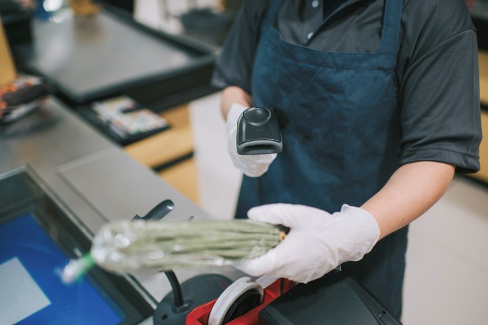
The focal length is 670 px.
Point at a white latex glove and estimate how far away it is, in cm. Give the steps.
Position in the image: (313, 240)
Opposite edges: (236, 266), (379, 228)
Apparent span = √((379 - 236)² + (266 - 228)²) = 148 px
Real span ≈ 19.1 cm
Distance from the camera = focal length × real span / apparent span = 670 × 19.1 / 148 = 86.5 cm
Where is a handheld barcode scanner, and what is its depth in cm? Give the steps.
Position in the image: (258, 132)
Opposite edges: (251, 107), (265, 153)
Apparent span = √((265 - 251)² + (153 - 107)²) = 48 px
Real span ≈ 7.1 cm
Distance from the camera = focal length × real span / apparent span = 670 × 7.1 / 48 = 99.1 cm
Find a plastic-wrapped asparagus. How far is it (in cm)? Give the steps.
Position in the image: (173, 244)
Opposite edges: (66, 266), (278, 234)
Apparent span = √((278 - 66)² + (266 - 234)²) = 214 px
Real span ≈ 24.2 cm
Distance from the camera = focal length × real span / apparent span = 670 × 24.2 / 214 = 75.8 cm
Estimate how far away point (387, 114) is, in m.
1.060
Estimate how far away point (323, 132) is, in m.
1.107
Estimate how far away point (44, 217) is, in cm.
122.0
